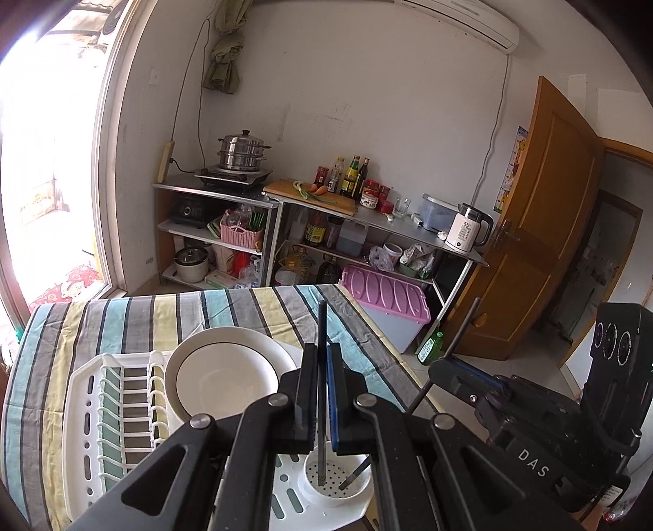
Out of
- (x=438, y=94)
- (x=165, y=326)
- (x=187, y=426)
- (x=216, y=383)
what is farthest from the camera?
(x=438, y=94)

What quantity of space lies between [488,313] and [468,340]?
0.258 meters

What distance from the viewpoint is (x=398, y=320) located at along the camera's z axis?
1311 mm

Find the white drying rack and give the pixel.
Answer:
(86, 409)

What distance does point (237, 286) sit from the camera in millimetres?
1469

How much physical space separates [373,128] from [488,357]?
1.867m

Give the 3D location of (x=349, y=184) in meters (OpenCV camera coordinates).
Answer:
(0.157, -0.608, 1.414)

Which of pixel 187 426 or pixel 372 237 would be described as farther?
pixel 372 237

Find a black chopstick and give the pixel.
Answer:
[321,327]

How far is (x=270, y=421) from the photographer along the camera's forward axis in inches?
2.80

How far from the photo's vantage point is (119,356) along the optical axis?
278 mm

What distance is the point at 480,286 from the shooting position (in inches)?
51.65

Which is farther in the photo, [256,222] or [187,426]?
[256,222]

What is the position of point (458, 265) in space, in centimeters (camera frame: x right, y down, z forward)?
(80.8, -12.3, 133.8)

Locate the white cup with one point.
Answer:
(337, 482)

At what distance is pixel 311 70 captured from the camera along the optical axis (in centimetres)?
111.1

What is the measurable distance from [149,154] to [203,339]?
1.233 metres

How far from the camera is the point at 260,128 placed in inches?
52.24

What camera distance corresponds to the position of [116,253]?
0.985 meters

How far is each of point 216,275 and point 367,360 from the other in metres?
1.335

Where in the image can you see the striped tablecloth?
(102, 319)
